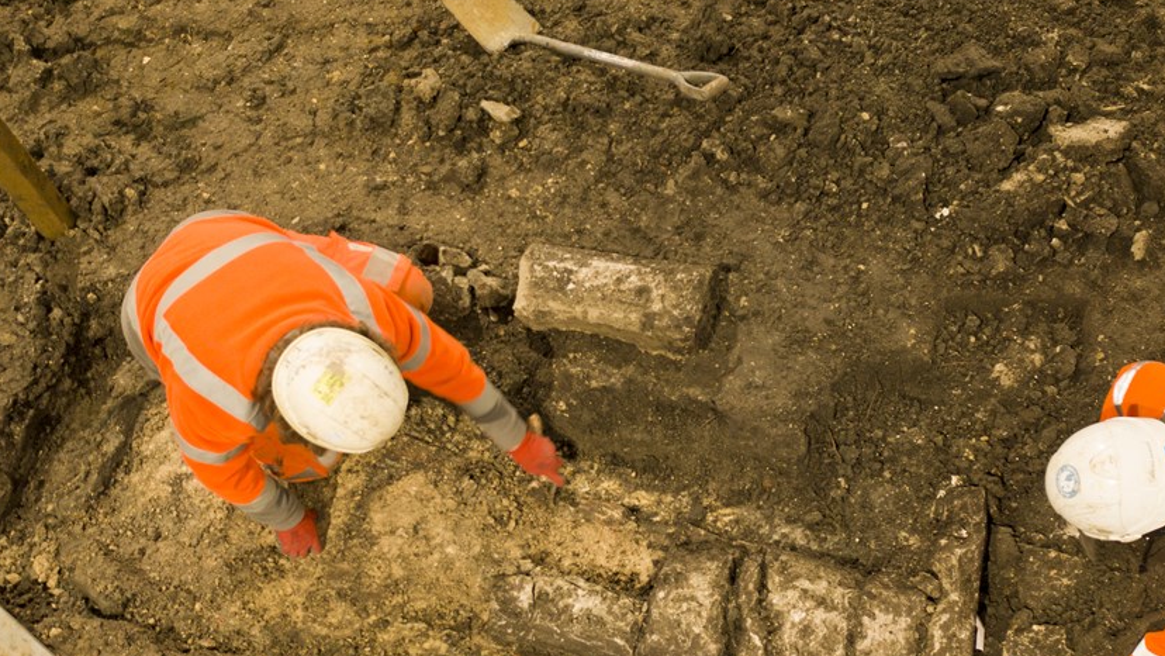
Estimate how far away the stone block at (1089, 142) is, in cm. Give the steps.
Endpoints: (1048, 131), (1129, 142)
Real size ≈ 33.9 cm
Size in the image = √((1129 − 1048)² + (142 − 131)²) = 82 px
Focal length ≈ 950 px
Depth = focal length × real size / size in the image = 950 × 33.9 / 82 = 392.7 cm
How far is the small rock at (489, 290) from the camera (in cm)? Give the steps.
Endpoints: (468, 285), (513, 285)
Real size ≈ 18.3 cm
Size in the image = 513 − 468 = 45 px
Depth = focal length × real size / size in the image = 950 × 18.3 / 45 = 386.3 cm
